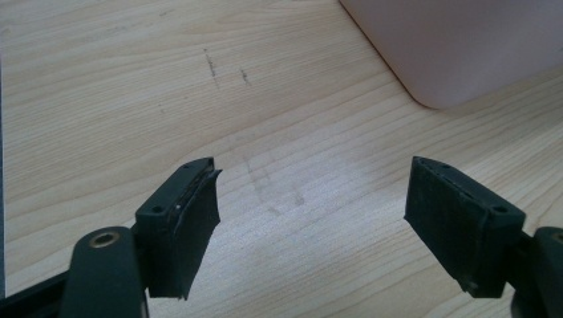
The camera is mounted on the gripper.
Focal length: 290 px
Checking the box @ [464, 45] against the point at [406, 78], the one with less depth is the box @ [464, 45].
From the lens, the point at [434, 286] is about 0.153 m away.
From where the picture was taken, the point at [480, 13] is about 0.139 m away.
